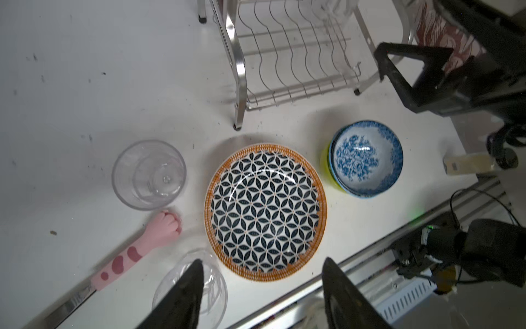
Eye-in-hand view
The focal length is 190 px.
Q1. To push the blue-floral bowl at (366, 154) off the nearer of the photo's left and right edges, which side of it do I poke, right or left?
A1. Left

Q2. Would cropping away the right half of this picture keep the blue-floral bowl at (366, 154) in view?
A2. No

